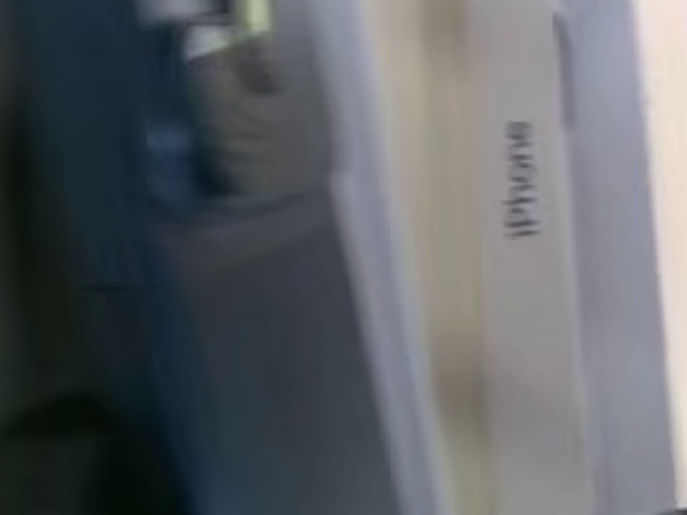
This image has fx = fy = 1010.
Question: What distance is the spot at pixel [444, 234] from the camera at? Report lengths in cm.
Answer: roughly 23.1 cm

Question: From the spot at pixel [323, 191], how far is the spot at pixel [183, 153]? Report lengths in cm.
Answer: roughly 4.0 cm

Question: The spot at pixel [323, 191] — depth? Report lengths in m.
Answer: roughly 0.135 m

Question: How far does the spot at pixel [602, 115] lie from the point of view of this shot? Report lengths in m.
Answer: roughly 0.343 m

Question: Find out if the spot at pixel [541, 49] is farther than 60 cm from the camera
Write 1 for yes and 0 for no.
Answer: 0

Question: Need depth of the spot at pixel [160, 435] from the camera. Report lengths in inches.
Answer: roughly 3.5 in

